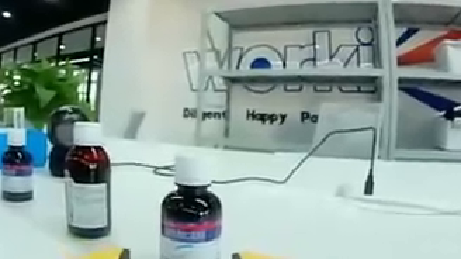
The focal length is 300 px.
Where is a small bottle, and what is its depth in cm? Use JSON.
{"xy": [190, 210], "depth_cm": 20.2}
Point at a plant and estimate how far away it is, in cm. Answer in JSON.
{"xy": [44, 86], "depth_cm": 84.8}
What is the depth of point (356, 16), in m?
2.239
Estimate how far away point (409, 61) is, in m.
2.133
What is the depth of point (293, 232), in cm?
30.1
